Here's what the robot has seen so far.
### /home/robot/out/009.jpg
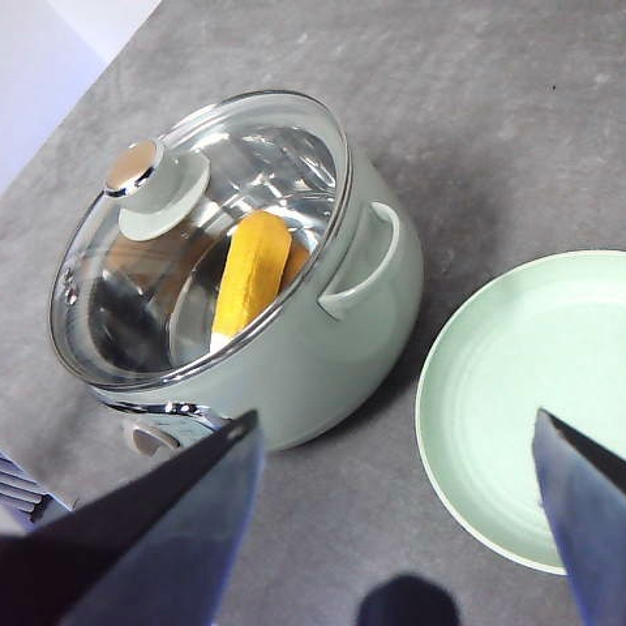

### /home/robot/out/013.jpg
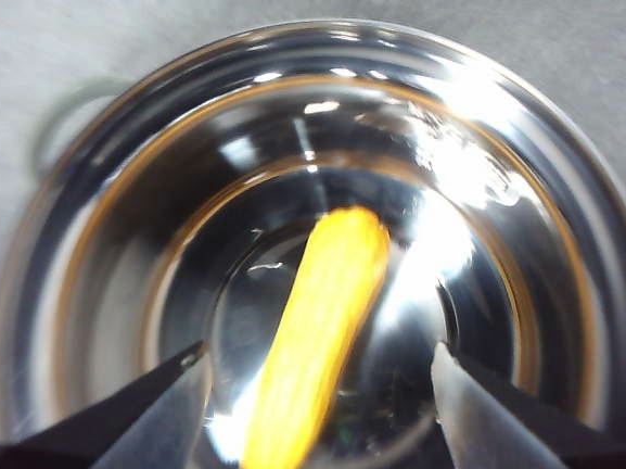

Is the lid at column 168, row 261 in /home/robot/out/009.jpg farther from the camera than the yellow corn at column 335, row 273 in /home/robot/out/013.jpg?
yes
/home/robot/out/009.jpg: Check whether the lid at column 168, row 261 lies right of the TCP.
no
